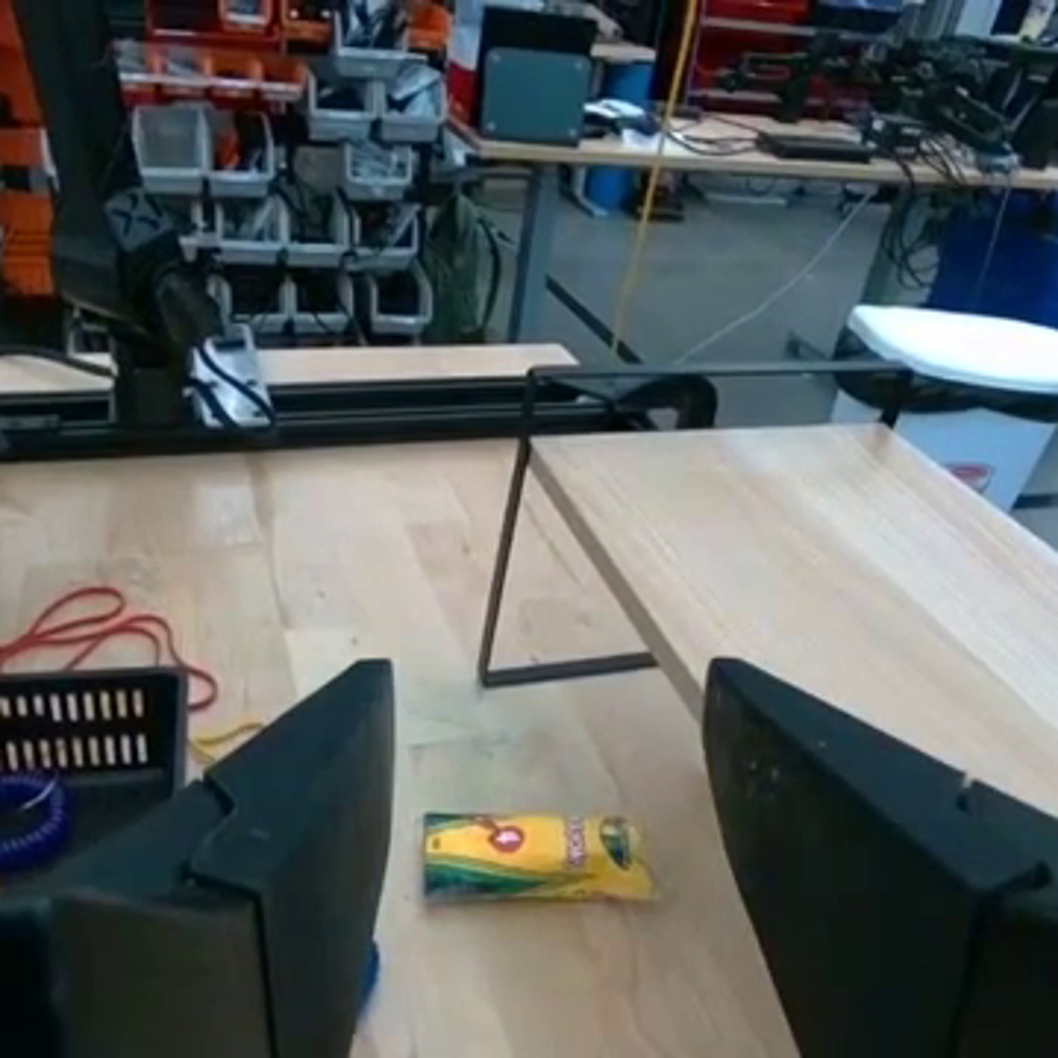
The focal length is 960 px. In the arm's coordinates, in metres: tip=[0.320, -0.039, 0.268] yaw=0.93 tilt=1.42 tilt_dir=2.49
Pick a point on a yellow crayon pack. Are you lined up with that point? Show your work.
Yellow crayon pack: at (533, 859)
Where the gripper would land if lowered straight down: below the image
Offset right in the image ≈ 0.037 m
Offset up in the image ≈ 0.192 m
Image right, in the arm's axes = (cos(yaw), sin(yaw)) = (cos(0.93), sin(0.93)) = (0.598, 0.802)
Image up, in the arm's axes = (-sin(yaw), cos(yaw)) = (-0.802, 0.598)
Move = offset right * image right + offset up * image up = 0.037 * (0.598, 0.802) + 0.192 * (-0.802, 0.598) = (-0.132, 0.144) m
New position = tip + move = (0.320, -0.039) + (-0.132, 0.144) = (0.188, 0.105) m
Length of the move = sqrt((-0.132)^2 + 0.144^2) = 0.195 m
Lined up (within 0.02 m)? 0.195 >= 0.02, so no
